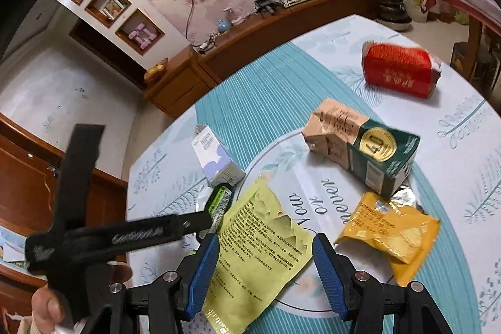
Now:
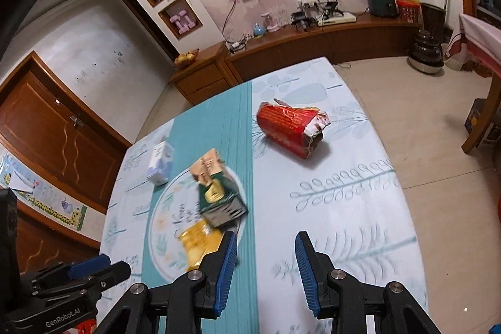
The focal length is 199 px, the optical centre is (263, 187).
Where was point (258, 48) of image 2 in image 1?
[230, 42]
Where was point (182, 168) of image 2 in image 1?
[253, 150]
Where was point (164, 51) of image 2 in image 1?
[125, 77]
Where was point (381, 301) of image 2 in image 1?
on the gripper
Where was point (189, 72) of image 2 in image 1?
[164, 82]
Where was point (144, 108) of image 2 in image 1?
[120, 138]
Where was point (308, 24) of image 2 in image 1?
[274, 8]
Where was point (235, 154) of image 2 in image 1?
hidden
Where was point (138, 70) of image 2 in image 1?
[104, 102]
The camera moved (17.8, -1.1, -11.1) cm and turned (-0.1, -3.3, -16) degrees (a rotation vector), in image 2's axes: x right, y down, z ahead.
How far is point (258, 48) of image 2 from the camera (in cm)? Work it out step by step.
In image 1: (230, 42)
Lens distortion: too large to triangulate
Depth ≈ 134.9 cm
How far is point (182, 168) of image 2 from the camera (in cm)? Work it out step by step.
In image 1: (253, 150)
Lens distortion: too large to triangulate
Depth ≈ 37.1 cm
